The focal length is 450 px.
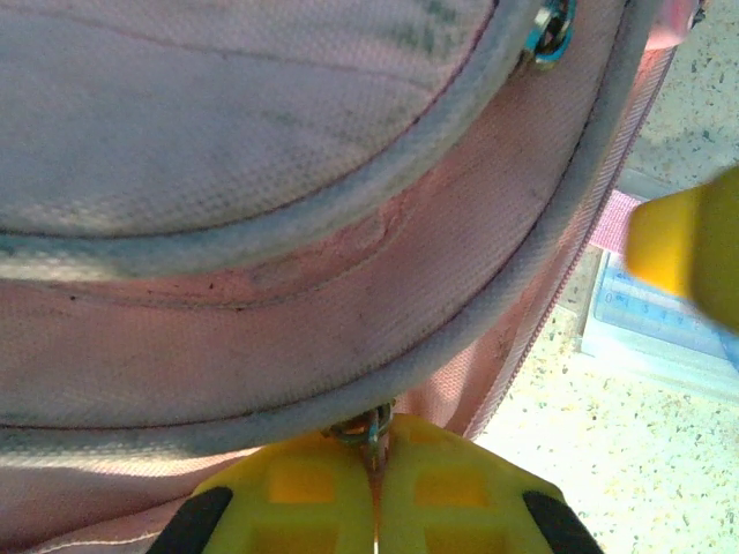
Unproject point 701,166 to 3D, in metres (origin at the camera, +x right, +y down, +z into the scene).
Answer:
(0.156, -0.052, 0.209)

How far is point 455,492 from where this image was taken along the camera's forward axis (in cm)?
6.2

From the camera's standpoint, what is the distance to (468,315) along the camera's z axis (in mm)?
67

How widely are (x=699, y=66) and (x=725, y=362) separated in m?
0.141

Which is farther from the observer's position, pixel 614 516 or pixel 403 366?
pixel 614 516

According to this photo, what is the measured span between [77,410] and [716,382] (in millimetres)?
261

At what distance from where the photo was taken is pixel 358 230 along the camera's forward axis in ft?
0.211

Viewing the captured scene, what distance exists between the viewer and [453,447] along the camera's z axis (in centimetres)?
7.5

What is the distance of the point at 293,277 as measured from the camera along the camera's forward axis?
63mm

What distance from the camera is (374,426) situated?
2.84 inches

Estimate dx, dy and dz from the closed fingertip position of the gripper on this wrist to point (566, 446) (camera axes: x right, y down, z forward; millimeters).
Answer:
(87, 42, 106)

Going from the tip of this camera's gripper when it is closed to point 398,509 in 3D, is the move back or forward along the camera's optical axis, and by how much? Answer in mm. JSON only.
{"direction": "back", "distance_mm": 35}

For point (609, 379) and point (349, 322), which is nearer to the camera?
point (349, 322)

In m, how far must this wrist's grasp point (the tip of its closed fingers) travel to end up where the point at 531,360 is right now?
0.123

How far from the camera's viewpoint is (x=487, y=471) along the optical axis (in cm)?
6.7

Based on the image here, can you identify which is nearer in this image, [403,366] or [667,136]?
[403,366]

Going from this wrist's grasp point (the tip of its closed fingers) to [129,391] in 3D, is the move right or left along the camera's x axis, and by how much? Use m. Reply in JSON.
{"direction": "left", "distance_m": 0.033}

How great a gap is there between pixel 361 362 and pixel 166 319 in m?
0.028

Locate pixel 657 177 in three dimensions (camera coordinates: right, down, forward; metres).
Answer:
(0.132, -0.046, 0.204)

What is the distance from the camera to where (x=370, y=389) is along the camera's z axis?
0.063 metres

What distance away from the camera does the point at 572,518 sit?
5.6 centimetres

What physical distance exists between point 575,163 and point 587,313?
0.480 feet

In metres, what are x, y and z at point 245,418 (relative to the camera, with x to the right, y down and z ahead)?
(-0.017, 0.019, 0.060)

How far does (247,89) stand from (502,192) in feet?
0.134
